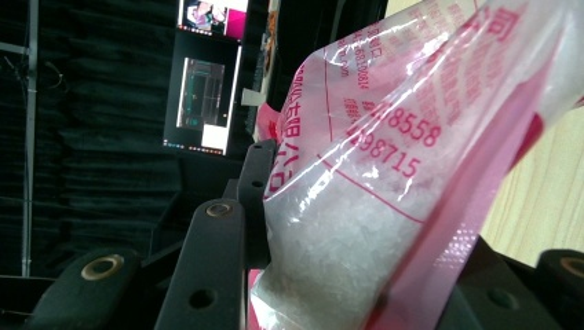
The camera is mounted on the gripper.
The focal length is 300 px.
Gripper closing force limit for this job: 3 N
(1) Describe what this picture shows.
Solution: A dark gripper is at a clear plastic bag with pink printing and white grainy contents, with a pale wood-look surface on one side and lit screens and dark curtains in the background.
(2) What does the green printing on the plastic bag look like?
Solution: The printing on the bag is pink or red, not green, and includes characters and numbers.
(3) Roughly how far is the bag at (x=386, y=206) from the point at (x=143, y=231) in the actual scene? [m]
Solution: Around 2.49 m, point to point.
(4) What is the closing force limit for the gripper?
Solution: 3 N
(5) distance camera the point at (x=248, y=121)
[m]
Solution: 1.77 m.
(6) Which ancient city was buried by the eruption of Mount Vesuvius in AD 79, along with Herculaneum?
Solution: Pompeii
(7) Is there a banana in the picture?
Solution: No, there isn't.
